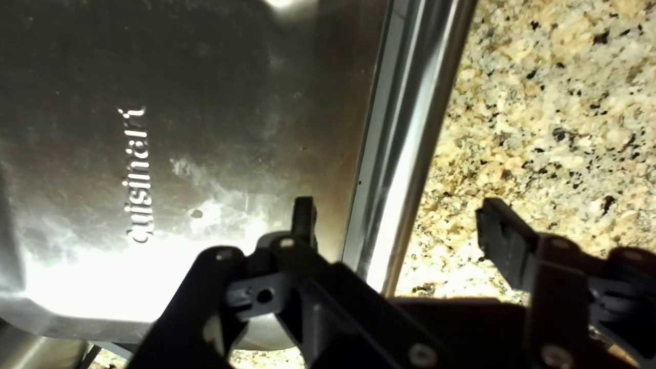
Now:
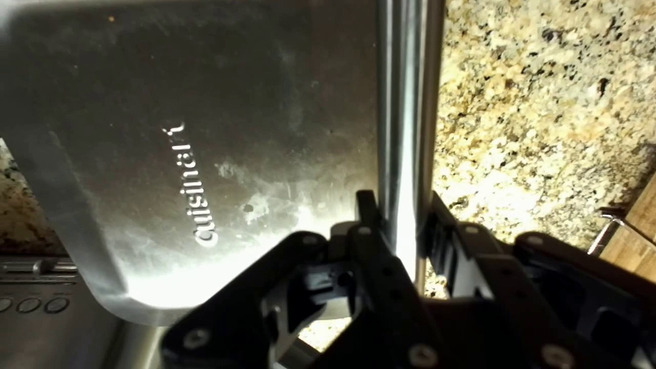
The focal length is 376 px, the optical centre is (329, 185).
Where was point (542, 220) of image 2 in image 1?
hidden
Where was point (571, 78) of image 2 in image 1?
[574, 186]
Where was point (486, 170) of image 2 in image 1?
[461, 261]
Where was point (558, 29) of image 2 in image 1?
[571, 131]
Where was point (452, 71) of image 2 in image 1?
[447, 145]
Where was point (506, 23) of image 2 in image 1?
[516, 109]
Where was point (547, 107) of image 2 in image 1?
[542, 210]
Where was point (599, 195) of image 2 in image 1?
hidden
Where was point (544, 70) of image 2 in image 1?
[547, 171]
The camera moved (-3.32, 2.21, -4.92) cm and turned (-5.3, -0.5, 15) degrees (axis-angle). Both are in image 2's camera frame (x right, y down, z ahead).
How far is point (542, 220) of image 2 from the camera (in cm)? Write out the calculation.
Match in image 1: hidden, so can't triangulate
Depth by eye: about 50.1 cm
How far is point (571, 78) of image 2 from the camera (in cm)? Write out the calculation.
Match in image 1: (574, 186)
Lens distortion: small
Without the rotation = (574, 186) rotated by (5.3, 0.5, -15) degrees = (569, 86)
Parallax in y = 86 - 78 = 8 px, too small to triangulate
Depth by eye: about 40.6 cm
